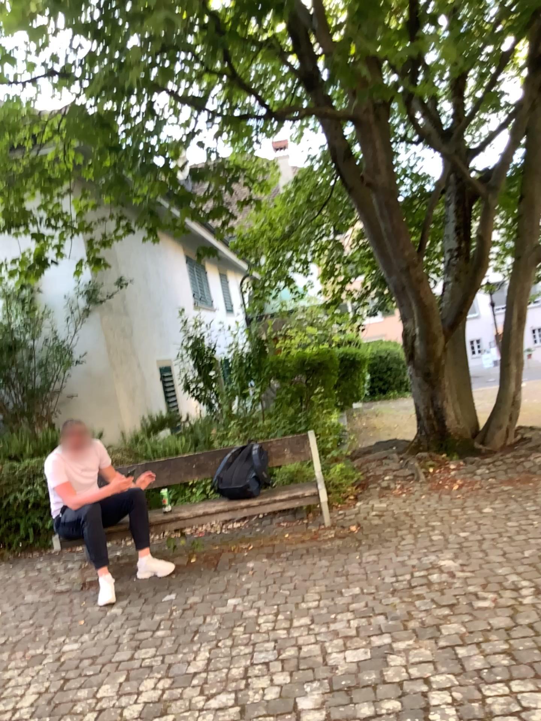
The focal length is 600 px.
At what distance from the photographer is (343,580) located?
3.65 metres

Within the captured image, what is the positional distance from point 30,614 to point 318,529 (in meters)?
2.18

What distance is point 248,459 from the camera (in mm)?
4680

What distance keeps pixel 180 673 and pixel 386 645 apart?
960mm

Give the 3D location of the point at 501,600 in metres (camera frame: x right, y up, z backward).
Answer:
(1.17, -1.25, -3.03)

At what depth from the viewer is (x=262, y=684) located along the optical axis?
2561 mm

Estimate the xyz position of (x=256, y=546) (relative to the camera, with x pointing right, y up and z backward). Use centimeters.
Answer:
(-10, -152, -470)

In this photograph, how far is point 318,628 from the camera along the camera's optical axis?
302cm

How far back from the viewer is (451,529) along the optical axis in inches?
168

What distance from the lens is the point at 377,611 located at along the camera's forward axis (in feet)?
10.2

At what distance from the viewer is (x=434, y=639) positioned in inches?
107

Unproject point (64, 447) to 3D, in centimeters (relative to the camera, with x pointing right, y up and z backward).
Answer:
(-141, -66, -415)

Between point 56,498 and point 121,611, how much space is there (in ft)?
2.97

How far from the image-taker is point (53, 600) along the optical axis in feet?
13.7

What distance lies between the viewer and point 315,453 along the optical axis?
15.4 feet
